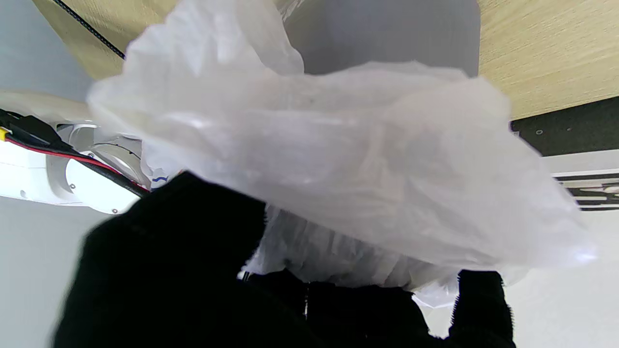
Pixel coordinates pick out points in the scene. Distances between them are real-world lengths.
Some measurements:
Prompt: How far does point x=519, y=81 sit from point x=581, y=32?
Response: Roughly 0.090 metres.

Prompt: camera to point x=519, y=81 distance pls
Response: Around 0.347 metres.

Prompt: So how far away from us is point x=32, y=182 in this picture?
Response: 0.257 metres, roughly.

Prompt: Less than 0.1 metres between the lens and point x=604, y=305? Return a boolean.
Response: false

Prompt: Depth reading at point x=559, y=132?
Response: The depth is 0.383 metres.

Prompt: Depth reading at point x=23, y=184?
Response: Roughly 0.259 metres.

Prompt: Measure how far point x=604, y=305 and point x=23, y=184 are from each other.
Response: Just about 0.597 metres.

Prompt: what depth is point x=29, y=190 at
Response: Somewhere near 0.262 metres.

